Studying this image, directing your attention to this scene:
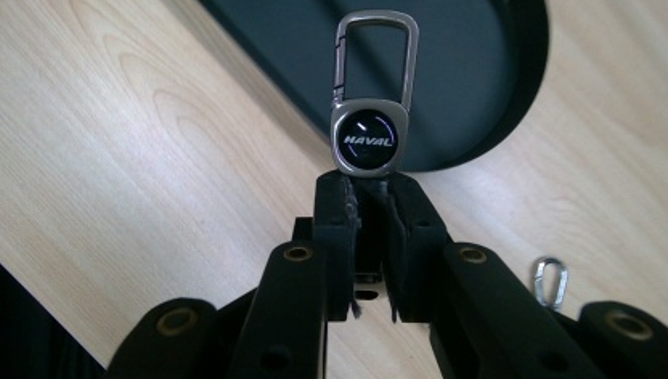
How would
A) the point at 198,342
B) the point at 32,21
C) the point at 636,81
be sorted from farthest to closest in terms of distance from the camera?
the point at 636,81
the point at 32,21
the point at 198,342

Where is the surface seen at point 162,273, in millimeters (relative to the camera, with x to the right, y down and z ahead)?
(-106, 52, 215)

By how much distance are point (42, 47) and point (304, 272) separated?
24.2cm

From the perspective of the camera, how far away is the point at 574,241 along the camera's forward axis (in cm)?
23.4

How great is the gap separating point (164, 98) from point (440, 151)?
6.90 inches

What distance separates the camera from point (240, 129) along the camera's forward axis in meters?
0.216

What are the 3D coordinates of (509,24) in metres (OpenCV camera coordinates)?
(0.112, -0.105, 0.221)

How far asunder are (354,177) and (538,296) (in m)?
0.204

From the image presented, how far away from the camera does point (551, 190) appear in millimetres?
232

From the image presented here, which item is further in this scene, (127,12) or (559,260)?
(559,260)

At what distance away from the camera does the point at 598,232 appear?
0.235 m

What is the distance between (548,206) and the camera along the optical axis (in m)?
0.232

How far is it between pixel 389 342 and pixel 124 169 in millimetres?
199

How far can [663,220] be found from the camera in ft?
0.781

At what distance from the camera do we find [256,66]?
0.708ft

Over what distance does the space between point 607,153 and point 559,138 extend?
36 mm

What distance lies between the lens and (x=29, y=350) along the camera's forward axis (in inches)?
8.47

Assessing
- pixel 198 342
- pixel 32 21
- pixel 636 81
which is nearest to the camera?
pixel 198 342

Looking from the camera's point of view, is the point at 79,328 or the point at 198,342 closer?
the point at 198,342

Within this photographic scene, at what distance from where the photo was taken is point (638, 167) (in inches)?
9.29

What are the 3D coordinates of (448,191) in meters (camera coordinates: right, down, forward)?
(0.074, 0.002, 0.226)

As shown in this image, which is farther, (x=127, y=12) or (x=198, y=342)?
(x=127, y=12)

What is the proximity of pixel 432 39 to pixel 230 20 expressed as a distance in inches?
4.98
